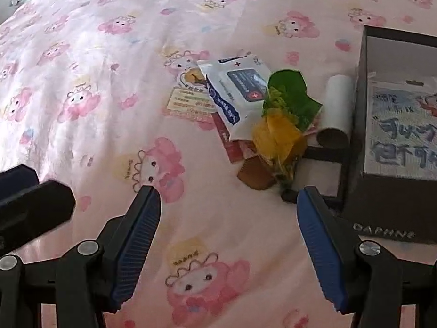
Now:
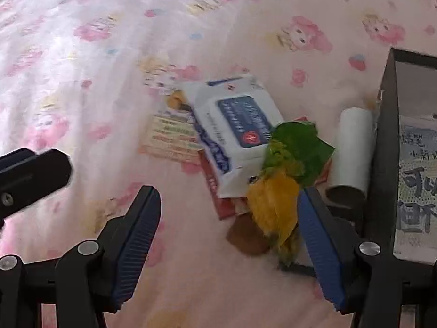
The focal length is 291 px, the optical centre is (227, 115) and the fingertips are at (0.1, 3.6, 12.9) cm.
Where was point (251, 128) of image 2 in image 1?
[254, 89]
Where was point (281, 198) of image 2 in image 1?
[280, 131]
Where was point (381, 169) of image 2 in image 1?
[360, 120]
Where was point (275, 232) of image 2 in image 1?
[276, 156]
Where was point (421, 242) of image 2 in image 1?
[398, 172]
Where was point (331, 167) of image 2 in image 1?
[320, 117]
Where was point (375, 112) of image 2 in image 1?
[355, 78]
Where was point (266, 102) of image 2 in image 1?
[266, 73]
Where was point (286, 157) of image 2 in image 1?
[282, 105]
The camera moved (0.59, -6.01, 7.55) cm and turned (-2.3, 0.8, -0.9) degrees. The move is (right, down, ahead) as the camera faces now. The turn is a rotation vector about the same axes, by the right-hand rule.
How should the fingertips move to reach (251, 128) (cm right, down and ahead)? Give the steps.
Same point in image 1: (254, 89)
Lens distortion: small
With the camera's turn undone = (254, 89) rotated by (2.3, -0.8, 0.9) degrees = (251, 78)
Parallax in y = 78 − 128 = -50 px
Pixels from centre = 78 − 115 = -37 px
Depth = (focal length × move down − pixels from centre × move ahead) / parallax = (291 × (-6.01) − (-37) × 7.55) / (-50) = (-1748.91 − (-279.35)) / (-50) = -1469.56 / (-50) = 29.4 cm
Right of the camera = (x − centre x) × depth / focal length = (251 − 227) × 29.4 / 291 = 2.4 cm
Down from the camera = (y − centre y) × depth / focal length = (128 − 115) × 29.4 / 291 = 1.3 cm
Offset = (right, down, depth) − fingertips = (2.4, 1.3, 29.4) − (0.1, 3.6, 12.9) = (2.3, -2.3, 16.5) cm
Between the fingers? no
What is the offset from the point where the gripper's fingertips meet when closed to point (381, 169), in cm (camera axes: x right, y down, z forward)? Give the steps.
Same point in image 1: (360, 120)
Lens distortion: too large to triangulate
Depth by eye ≈ 22.6 cm
Right of the camera ≈ 13.4 cm
Down from the camera ≈ 4.7 cm
Offset = (right, down, depth) − fingertips = (13.4, 4.7, 22.6) − (0.1, 3.6, 12.9) = (13.3, 1.1, 9.7) cm
Between the fingers? no
